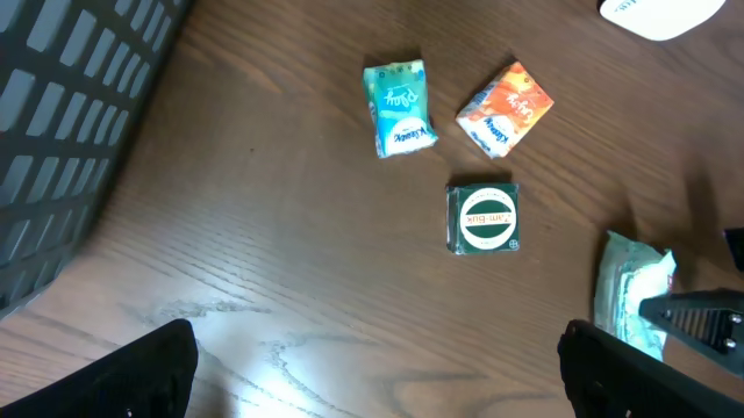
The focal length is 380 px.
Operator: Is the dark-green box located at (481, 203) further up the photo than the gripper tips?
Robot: Yes.
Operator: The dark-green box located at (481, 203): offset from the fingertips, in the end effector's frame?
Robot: It's 0.096 metres to the right, 0.073 metres down and 0.237 metres forward.
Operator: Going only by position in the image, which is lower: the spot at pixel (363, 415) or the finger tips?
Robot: The spot at pixel (363, 415) is lower in the image.
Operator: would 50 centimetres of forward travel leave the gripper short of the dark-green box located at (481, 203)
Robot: no
